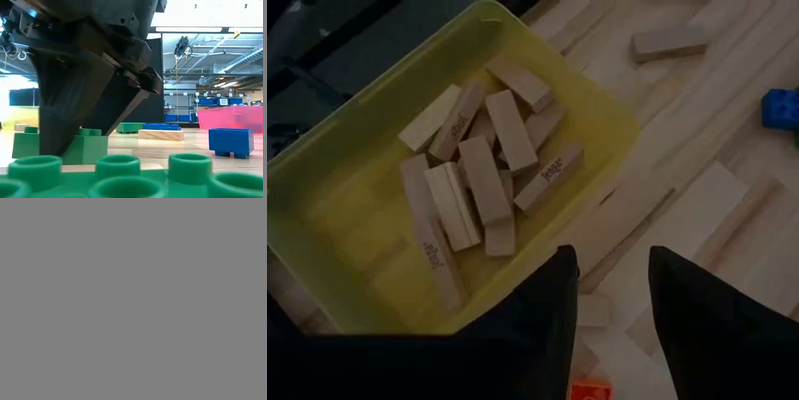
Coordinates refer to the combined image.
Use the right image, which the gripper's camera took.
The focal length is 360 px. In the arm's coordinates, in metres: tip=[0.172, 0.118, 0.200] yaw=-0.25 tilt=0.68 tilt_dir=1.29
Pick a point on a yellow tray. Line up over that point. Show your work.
Yellow tray: pixel (372, 224)
Where the gripper would land: (590, 303)
Offset right in the picture ≈ -0.195 m
Offset up in the picture ≈ 0.068 m
Picture right, in the arm's axes = (cos(yaw), sin(yaw)) = (cos(-0.25), sin(-0.25)) = (0.969, -0.247)
Picture up, in the arm's axes = (-sin(yaw), cos(yaw)) = (0.247, 0.969)
Move = offset right * picture right + offset up * picture up = -0.195 * (0.969, -0.247) + 0.068 * (0.247, 0.969) = (-0.172, 0.114) m
Goal = tip + move = (0.172, 0.118) + (-0.172, 0.114) = (0.000, 0.232) m
Length of the move = sqrt((-0.172)^2 + 0.114^2) = 0.206 m
Lined up to begin with (within 0.02 m)? 0.206 >= 0.02, so no
